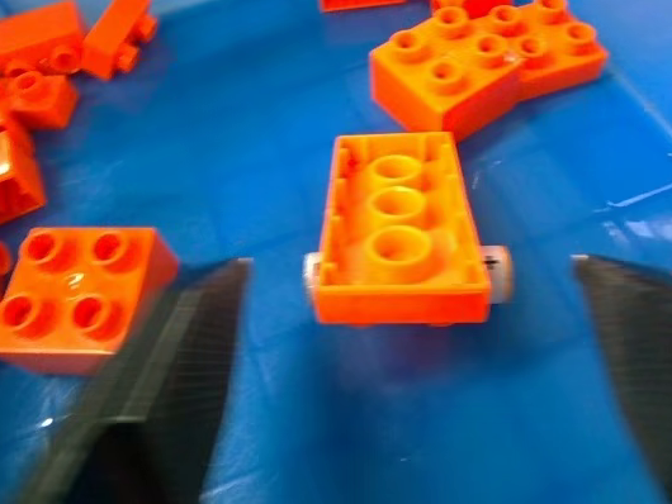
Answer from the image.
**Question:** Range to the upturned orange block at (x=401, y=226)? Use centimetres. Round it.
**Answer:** About 11 centimetres.

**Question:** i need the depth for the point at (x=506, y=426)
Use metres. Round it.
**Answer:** About 0.11 metres.

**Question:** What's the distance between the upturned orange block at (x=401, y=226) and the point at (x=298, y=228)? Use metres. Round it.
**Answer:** About 0.04 metres.

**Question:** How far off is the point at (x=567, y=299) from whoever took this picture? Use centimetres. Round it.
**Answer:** About 12 centimetres.

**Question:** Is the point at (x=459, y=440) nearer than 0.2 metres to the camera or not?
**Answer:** Yes.

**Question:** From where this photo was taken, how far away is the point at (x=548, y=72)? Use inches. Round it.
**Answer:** About 6 inches.

